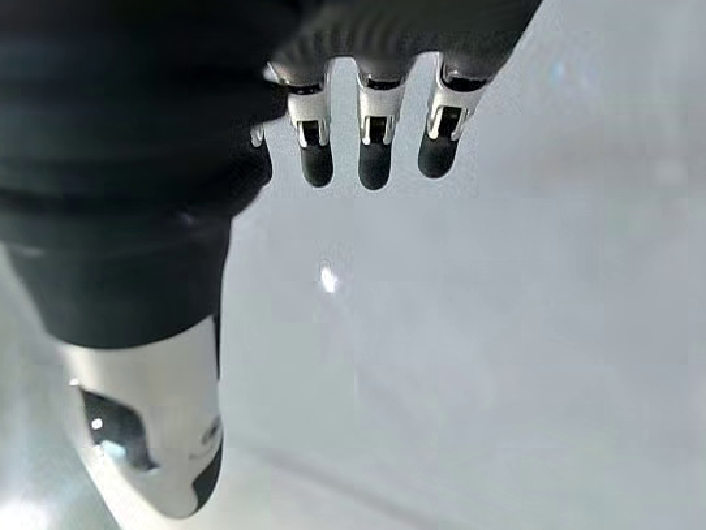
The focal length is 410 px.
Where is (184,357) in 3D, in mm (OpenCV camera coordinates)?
(-41, 23, 98)

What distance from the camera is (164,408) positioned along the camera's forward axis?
10.2 centimetres

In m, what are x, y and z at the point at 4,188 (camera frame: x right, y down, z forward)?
(-0.046, -0.010, 0.053)

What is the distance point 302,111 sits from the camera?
17.0 cm

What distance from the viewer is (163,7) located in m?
0.04

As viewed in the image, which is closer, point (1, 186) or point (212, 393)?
point (1, 186)

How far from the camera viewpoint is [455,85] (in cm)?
14.3

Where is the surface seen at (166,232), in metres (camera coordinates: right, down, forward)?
(-0.028, -0.005, 0.061)

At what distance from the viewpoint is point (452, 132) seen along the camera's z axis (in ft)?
0.62

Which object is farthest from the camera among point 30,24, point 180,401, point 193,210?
point 180,401

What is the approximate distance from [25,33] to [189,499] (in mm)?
157

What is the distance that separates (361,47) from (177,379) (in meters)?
0.09

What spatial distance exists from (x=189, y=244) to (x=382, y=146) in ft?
0.47

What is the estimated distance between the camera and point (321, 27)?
0.08 metres

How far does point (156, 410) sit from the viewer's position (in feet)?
0.33

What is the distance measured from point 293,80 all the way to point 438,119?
73 millimetres

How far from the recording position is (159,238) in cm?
6.1

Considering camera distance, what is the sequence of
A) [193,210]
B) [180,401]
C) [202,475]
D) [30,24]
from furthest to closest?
[202,475] > [180,401] > [193,210] > [30,24]

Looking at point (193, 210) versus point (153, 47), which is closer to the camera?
point (153, 47)

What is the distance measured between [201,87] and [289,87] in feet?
0.31

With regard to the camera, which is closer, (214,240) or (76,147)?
(76,147)

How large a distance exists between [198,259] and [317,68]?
0.223 feet

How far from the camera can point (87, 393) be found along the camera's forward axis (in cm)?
9.0
